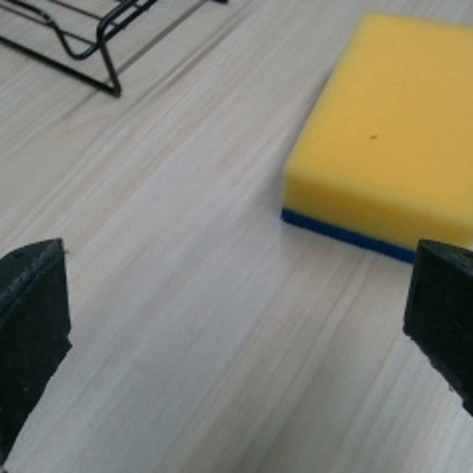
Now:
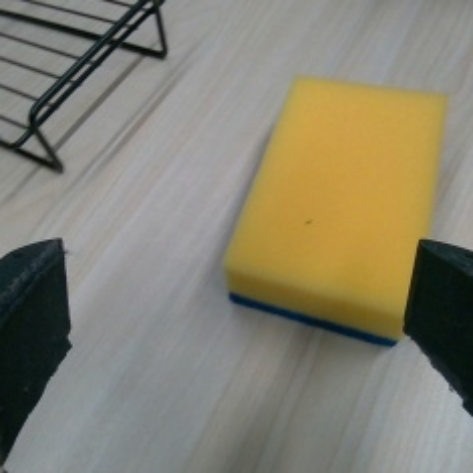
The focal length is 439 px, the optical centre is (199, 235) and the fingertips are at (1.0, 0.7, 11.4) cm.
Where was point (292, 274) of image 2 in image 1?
[354, 183]
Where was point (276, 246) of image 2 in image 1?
[339, 157]
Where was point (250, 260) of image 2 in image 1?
[312, 168]
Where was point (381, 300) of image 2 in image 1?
[445, 211]
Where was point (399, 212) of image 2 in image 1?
[467, 138]
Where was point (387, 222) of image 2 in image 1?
[455, 144]
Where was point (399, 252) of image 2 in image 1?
[466, 172]
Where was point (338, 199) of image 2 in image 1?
[404, 121]
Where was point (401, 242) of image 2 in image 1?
[468, 163]
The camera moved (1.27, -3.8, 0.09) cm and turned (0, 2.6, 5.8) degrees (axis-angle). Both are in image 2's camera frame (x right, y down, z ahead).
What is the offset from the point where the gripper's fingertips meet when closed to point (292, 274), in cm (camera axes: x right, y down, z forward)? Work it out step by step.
Match in image 1: (354, 183)
Lens distortion: small
Without the rotation = (354, 183) rotated by (0, -2.6, -5.8) degrees = (326, 170)
Disparity in y = 170 - 274 = -104 px
Pixels from centre = 170 - 235 = -65 px
Depth = (focal length · move down - pixels from centre · move ahead) / disparity = (439 · (-3.8) - (-65) · 0.09) / (-104) = (-1668.2 - (-5.85)) / (-104) = -1662.35 / (-104) = 16.0 cm
Right of the camera = (x - centre x) · depth / focal length = (292 - 199) · 16.0 / 439 = 3.4 cm
Down from the camera = (y - centre y) · depth / focal length = (274 - 235) · 16.0 / 439 = 1.4 cm
Offset = (right, down, depth) - fingertips = (3.4, 1.4, 16.0) - (1.0, 0.7, 11.4) = (2.4, 0.7, 4.6) cm
Between the fingers? no
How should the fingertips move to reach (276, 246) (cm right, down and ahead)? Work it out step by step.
Match in image 1: (339, 157)
Lens distortion: small
Without the rotation = (339, 157) rotated by (0, -2.6, -5.8) degrees = (309, 145)
Disparity in y = 145 - 246 = -101 px
Pixels from centre = 145 - 235 = -90 px
Depth = (focal length · move down - pixels from centre · move ahead) / disparity = (439 · (-3.8) - (-90) · 0.09) / (-101) = (-1668.2 - (-8.1)) / (-101) = -1660.1 / (-101) = 16.4 cm
Right of the camera = (x - centre x) · depth / focal length = (276 - 199) · 16.4 / 439 = 2.9 cm
Down from the camera = (y - centre y) · depth / focal length = (246 - 235) · 16.4 / 439 = 0.4 cm
Offset = (right, down, depth) - fingertips = (2.9, 0.4, 16.4) - (1.0, 0.7, 11.4) = (1.9, -0.3, 5.0) cm
Between the fingers? no
